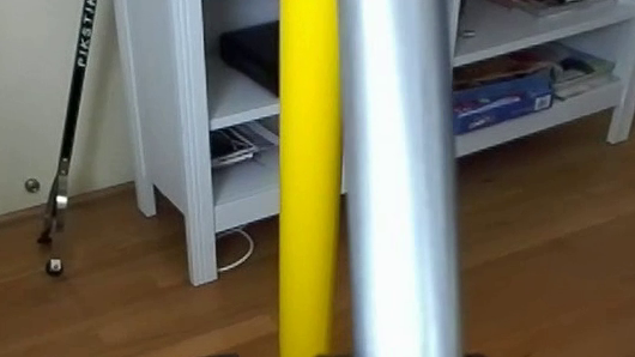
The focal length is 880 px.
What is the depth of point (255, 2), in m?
1.730
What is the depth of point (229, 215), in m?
1.698
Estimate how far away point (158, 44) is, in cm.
148.4
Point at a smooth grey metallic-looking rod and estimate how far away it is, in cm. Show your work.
Position in the image: (393, 10)
Endpoints: (343, 149), (452, 143)
Span in pixels = √((452 − 343)² + (149 − 143)²) = 109 px
Real span ≈ 1.8 cm
Depth = focal length × real span / span in pixels = 880 × 1.8 / 109 = 14.5 cm
